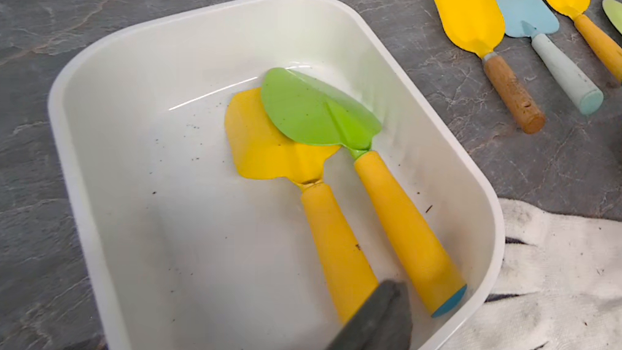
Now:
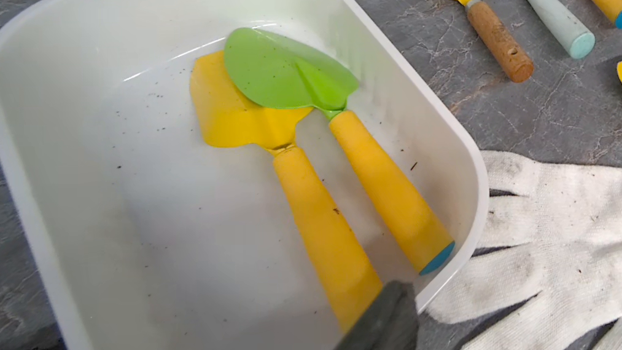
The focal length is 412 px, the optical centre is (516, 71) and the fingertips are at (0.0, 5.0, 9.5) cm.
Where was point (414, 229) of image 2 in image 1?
[430, 271]
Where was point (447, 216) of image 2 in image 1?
[461, 261]
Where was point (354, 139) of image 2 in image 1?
[377, 179]
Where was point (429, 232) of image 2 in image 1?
[445, 276]
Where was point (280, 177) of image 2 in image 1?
[307, 211]
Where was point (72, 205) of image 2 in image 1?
[117, 224]
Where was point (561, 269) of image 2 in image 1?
[567, 321]
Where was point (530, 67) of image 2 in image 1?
[541, 120]
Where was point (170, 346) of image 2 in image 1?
out of view
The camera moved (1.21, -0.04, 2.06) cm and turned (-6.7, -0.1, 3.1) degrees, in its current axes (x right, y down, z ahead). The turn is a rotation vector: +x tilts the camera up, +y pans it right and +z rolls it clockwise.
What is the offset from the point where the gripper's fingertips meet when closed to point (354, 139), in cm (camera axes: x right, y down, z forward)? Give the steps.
In image 1: (377, 179)
Lens distortion: small
Corrected for the turn = (377, 179) rotated by (6.7, 0.1, -3.1) degrees = (386, 136)
Shift in x = 386 - 354 = 32 px
Pixels from centre = 386 - 516 = -130 px
Depth = (focal length * move right - pixels from centre * move ahead) / shift = (412 * 1.21 - (-130) * 2.06) / 32 = (498.52 - (-267.8)) / 32 = 766.32 / 32 = 23.9 cm
Right of the camera ≈ -9.4 cm
Down from the camera ≈ 3.8 cm
From the fingertips = (right, down, depth) - fingertips = (-9.4, 3.8, 23.9) - (0.0, 5.0, 9.5) = (-9.4, -1.2, 14.4) cm
Between the fingers? no
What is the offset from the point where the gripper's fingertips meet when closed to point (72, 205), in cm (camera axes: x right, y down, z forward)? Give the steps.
In image 1: (117, 224)
Lens distortion: small
Corrected for the turn = (117, 224) rotated by (6.7, 0.1, -3.1) degrees = (141, 191)
Shift in x = 141 - 72 = 69 px
Pixels from centre = 141 - 516 = -375 px
Depth = (focal length * move right - pixels from centre * move ahead) / shift = (412 * 1.21 - (-375) * 2.06) / 69 = (498.52 - (-772.5)) / 69 = 1271.02 / 69 = 18.4 cm
Right of the camera ≈ -19.9 cm
Down from the camera ≈ 5.6 cm
From the fingertips = (right, down, depth) - fingertips = (-19.9, 5.6, 18.4) - (0.0, 5.0, 9.5) = (-19.9, 0.6, 8.9) cm
Between the fingers? no
